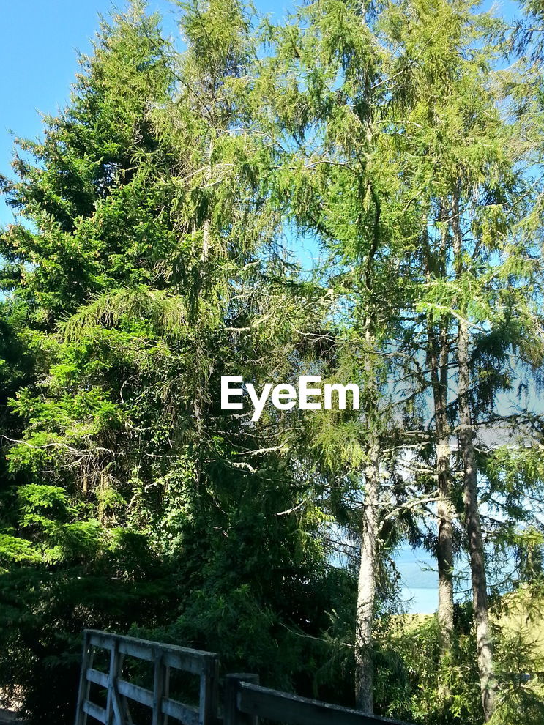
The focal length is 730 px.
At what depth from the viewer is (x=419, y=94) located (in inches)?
399

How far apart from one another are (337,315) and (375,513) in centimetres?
257

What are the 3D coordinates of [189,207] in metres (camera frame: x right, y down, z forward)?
(-1.11, -2.10, 10.05)

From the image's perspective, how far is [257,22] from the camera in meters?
14.1

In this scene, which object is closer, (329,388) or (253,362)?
(329,388)

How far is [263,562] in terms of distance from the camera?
10.3m

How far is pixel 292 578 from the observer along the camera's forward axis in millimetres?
11025

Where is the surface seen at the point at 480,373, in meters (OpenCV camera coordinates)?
(2.76, 0.15, 9.59)

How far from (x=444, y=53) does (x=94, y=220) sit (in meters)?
8.02

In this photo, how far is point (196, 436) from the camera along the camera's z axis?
10.7m

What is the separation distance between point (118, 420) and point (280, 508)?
15.2ft

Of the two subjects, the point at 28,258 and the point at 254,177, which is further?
the point at 28,258

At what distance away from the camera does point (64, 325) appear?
44.4ft

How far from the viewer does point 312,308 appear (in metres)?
9.44

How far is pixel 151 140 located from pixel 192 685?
38.8 ft

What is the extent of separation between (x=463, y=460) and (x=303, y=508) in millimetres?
2711

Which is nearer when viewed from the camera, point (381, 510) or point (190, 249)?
point (381, 510)

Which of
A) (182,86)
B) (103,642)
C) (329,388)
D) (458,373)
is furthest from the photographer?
(182,86)

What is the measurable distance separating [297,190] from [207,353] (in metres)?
3.45

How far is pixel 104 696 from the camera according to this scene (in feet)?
32.3

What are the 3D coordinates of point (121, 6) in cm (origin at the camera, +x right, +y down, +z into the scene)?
(-354, -840, 1775)

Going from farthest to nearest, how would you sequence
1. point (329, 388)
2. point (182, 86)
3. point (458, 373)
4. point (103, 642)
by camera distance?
point (182, 86) → point (458, 373) → point (329, 388) → point (103, 642)

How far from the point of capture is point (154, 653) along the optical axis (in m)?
3.60
